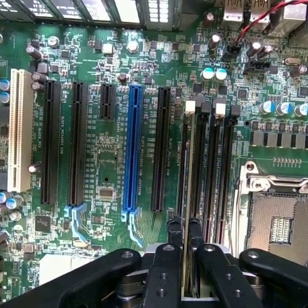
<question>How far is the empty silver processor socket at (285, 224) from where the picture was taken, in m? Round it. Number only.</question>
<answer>0.19</answer>
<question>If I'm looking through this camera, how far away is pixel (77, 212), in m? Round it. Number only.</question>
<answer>0.18</answer>
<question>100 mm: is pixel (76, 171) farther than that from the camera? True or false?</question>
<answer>true</answer>
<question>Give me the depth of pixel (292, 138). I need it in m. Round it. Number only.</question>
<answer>0.18</answer>
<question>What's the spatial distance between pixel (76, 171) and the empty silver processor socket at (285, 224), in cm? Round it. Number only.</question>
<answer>16</answer>
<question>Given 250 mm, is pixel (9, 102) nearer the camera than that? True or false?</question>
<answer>true</answer>
